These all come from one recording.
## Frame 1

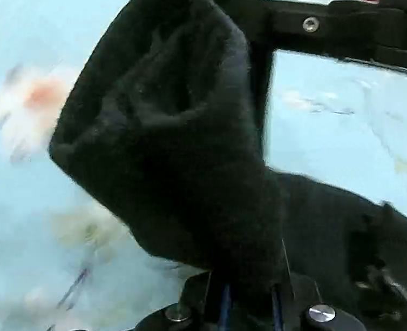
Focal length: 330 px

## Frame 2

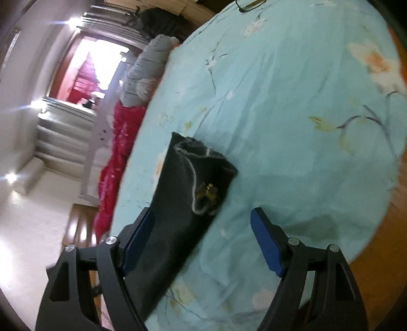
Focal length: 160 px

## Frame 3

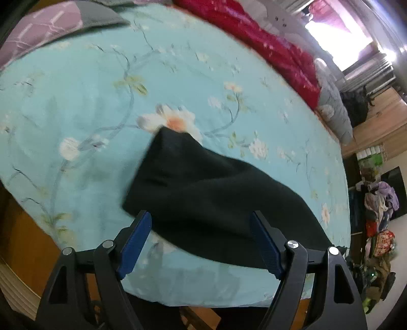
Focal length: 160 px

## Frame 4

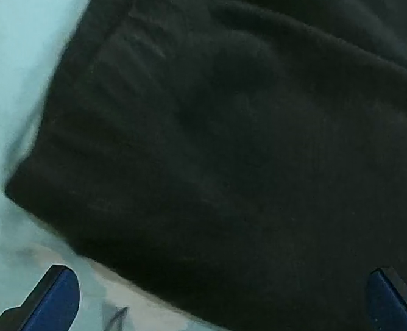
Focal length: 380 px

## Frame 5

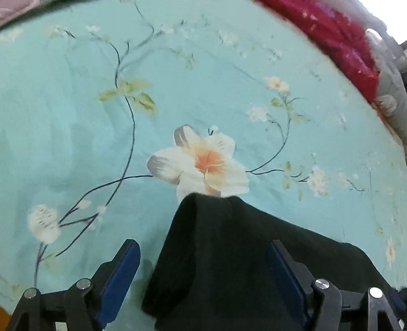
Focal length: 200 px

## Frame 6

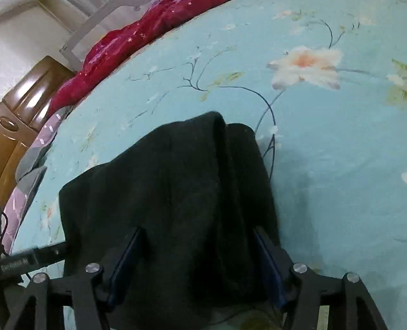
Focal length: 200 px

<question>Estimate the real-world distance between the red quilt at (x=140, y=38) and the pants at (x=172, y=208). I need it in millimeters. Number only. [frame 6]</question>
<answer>924</answer>
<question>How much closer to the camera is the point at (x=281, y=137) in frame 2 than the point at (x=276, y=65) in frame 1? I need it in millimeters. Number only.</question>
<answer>342</answer>
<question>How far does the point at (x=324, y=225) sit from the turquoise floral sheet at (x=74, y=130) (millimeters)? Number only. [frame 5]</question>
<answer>365</answer>
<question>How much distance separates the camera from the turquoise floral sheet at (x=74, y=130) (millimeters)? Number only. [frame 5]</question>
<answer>178</answer>
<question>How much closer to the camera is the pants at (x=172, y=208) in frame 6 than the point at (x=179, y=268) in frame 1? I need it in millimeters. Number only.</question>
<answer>141</answer>
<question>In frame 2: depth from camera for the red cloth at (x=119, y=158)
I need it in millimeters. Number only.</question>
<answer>979</answer>
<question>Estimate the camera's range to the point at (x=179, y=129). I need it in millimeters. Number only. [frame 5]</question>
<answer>232</answer>
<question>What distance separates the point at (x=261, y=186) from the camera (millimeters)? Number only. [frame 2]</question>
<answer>111</answer>
